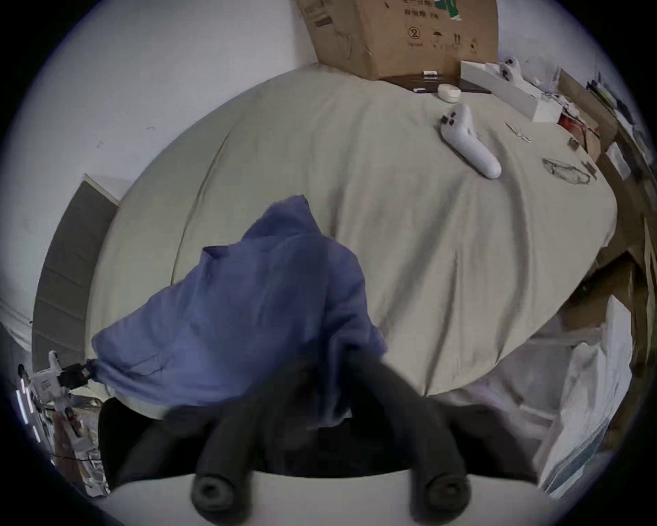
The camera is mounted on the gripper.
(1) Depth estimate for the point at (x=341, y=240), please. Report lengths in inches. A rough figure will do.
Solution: Maybe 7 in.
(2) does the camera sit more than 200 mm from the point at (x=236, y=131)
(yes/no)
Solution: yes
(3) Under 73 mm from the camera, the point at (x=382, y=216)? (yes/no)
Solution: no
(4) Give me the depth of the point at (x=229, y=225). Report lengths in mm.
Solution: Its depth is about 229 mm.
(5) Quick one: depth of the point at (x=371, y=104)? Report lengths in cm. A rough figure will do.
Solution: Around 28 cm.
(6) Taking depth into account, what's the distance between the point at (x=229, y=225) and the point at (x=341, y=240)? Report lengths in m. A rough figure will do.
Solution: 0.15 m
